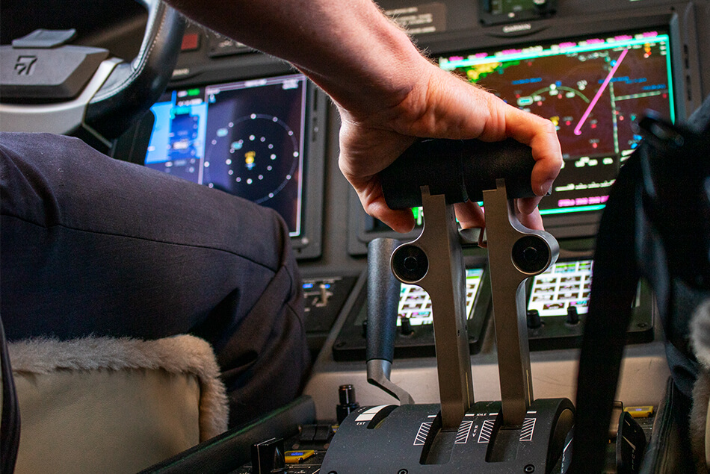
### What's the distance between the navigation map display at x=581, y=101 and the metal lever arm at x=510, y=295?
about 565 millimeters

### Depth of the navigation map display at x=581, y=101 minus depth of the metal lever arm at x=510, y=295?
about 510 millimeters

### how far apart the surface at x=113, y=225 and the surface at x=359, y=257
about 528 millimeters

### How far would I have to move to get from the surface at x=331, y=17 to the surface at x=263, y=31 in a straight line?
about 39 millimeters

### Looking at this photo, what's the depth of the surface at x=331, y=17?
about 566 millimeters

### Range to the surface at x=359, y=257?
about 1176 millimeters

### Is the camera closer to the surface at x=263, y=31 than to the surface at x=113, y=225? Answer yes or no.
yes

